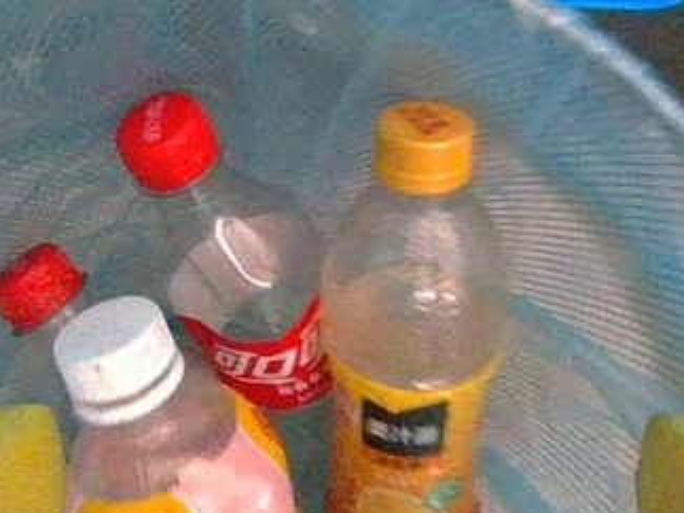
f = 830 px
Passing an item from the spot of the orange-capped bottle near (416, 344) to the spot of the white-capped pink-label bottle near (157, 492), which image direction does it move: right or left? left
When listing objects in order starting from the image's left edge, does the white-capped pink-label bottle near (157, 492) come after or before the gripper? before
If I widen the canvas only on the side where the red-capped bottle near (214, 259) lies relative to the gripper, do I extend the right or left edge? left
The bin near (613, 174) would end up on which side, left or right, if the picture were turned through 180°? left
